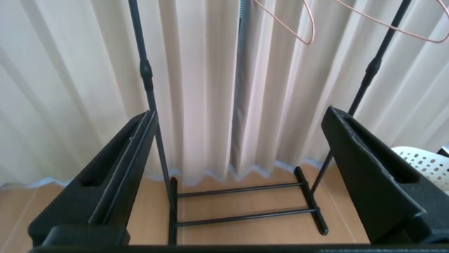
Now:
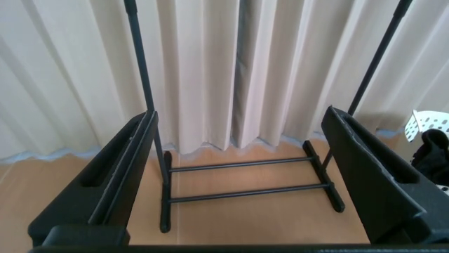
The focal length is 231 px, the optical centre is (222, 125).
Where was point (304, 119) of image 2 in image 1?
[294, 150]
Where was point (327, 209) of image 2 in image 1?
[313, 232]
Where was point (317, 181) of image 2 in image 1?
[305, 206]
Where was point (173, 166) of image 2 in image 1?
[178, 191]
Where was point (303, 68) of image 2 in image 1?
[293, 109]
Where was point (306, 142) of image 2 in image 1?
[297, 168]
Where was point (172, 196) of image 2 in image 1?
[178, 220]
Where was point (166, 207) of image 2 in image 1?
[173, 231]
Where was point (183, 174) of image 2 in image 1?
[187, 200]
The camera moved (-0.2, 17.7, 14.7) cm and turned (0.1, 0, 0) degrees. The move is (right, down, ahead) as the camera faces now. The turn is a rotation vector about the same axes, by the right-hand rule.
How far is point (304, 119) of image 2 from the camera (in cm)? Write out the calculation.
Same point in image 1: (294, 150)
Lens distortion: small
Without the rotation = (294, 150) rotated by (-0.1, 0, 0) degrees = (294, 150)
Shift in y = 150 - 119 = 31 px
Pixels from centre = 150 - 125 = 25 px
Depth = (focal length * move down - pixels from centre * move ahead) / shift = (231 * 17.7 - 25 * 14.7) / 31 = (4088.7 - 367.5) / 31 = 3721.2 / 31 = 120.0 cm
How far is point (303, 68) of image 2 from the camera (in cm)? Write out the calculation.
Same point in image 1: (293, 109)
Lens distortion: small
Without the rotation = (293, 109) rotated by (-0.1, 0, 0) degrees = (293, 109)
Shift in y = 109 - 68 = 41 px
Pixels from centre = 109 - 125 = -16 px
Depth = (focal length * move down - pixels from centre * move ahead) / shift = (231 * 17.7 - (-16) * 14.7) / 41 = (4088.7 - (-235.2)) / 41 = 4323.9 / 41 = 105.5 cm
